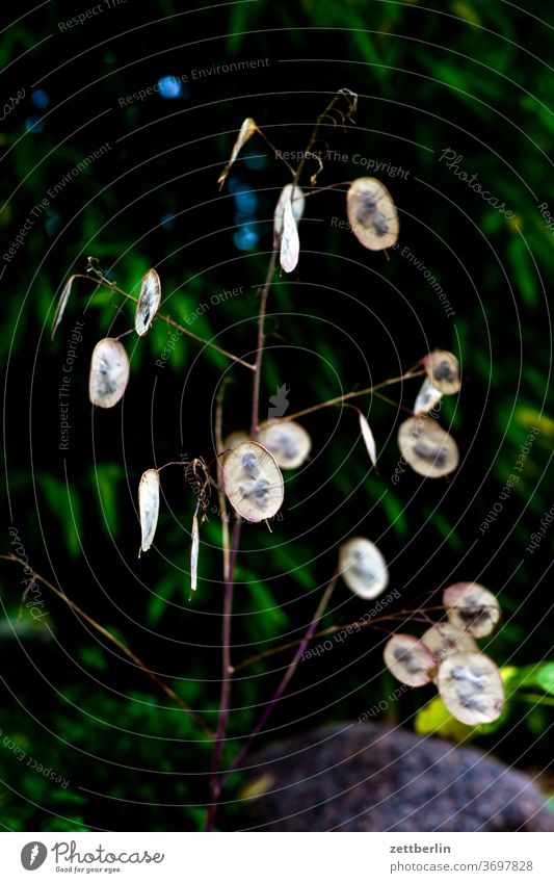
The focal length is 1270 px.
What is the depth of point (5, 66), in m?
0.973
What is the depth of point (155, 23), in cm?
99.0
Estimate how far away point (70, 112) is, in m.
0.993
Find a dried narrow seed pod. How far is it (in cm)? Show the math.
Position in the image: (149, 507)
Edge pixels: (146, 551), (151, 469)
Size in the image = sqrt((151 - 146)^2 + (551 - 469)^2) = 82 px
Physical size ≈ 3.9 cm
Distance = focal length * physical size / size in the image = 1270 * 3.9 / 82 = 60.4 cm
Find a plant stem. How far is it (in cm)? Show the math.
Position in the image: (225, 681)
Edge pixels: (212, 829), (235, 521)
Size in the image = sqrt((235 - 212)^2 + (829 - 521)^2) = 309 px
Physical size ≈ 18.0 cm
Distance = focal length * physical size / size in the image = 1270 * 18.0 / 309 = 74.0 cm
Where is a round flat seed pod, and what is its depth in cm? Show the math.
Position in the image: (253, 482)
Edge pixels: (241, 443), (263, 519)
Size in the image = sqrt((263 - 241)^2 + (519 - 443)^2) = 79 px
Physical size ≈ 3.7 cm
Distance = focal length * physical size / size in the image = 1270 * 3.7 / 79 = 59.5 cm
